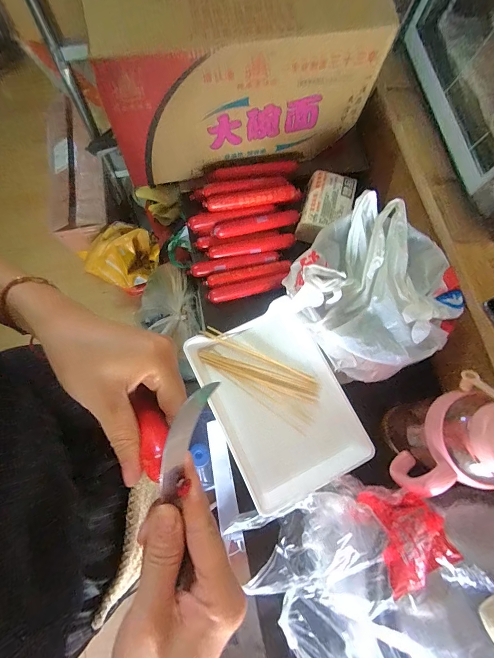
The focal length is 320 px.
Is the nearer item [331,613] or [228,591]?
[228,591]

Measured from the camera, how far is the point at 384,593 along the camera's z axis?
1.150 ft

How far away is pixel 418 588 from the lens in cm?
36.2

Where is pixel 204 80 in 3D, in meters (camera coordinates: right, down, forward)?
(-0.062, -0.358, 0.443)

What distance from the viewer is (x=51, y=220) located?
1.148 metres

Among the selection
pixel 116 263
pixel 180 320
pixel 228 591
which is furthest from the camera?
pixel 116 263

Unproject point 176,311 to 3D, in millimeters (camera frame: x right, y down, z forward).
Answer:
(-176, -44, 767)

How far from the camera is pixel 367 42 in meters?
0.444

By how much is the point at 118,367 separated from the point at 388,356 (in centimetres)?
37.6

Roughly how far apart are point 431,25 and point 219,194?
1.345ft

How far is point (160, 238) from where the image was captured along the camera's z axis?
3.501 ft

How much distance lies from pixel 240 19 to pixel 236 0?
0.082 feet

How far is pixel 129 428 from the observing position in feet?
0.661

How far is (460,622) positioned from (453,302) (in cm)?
38.5

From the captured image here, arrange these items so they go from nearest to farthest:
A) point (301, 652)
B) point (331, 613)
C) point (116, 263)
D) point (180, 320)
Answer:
point (331, 613)
point (301, 652)
point (180, 320)
point (116, 263)

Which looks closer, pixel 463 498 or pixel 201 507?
pixel 201 507

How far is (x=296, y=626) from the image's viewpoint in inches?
17.03

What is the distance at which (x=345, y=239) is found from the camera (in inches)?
20.14

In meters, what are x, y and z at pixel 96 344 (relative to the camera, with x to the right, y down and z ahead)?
(-0.101, 0.010, 0.205)

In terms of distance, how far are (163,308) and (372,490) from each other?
58.1 cm

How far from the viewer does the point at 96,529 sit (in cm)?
30.7

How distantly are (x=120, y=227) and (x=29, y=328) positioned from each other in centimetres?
98.6

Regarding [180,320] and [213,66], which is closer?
[213,66]
